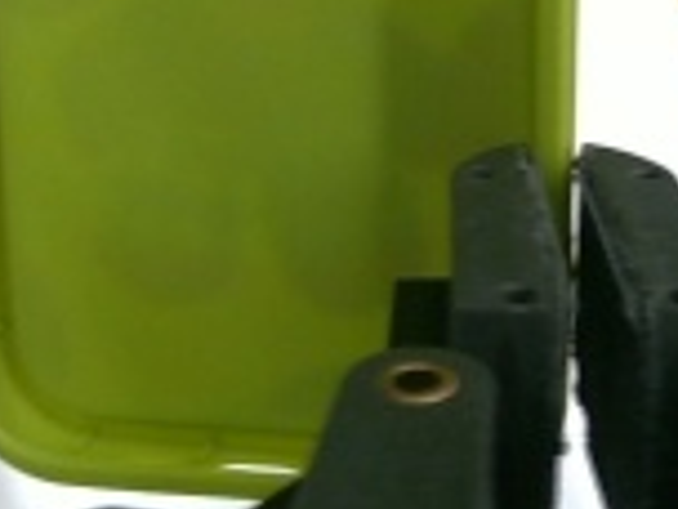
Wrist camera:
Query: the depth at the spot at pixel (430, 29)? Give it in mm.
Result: Roughly 120 millimeters.
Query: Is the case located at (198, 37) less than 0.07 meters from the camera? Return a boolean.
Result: false
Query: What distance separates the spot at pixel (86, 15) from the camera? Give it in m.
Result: Close to 0.127 meters.
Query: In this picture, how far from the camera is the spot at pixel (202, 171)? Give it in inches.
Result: Roughly 5.1 inches.
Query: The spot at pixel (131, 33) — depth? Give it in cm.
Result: I'd say 12.7 centimeters.
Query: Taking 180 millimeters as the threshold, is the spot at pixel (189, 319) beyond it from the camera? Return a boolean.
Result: false
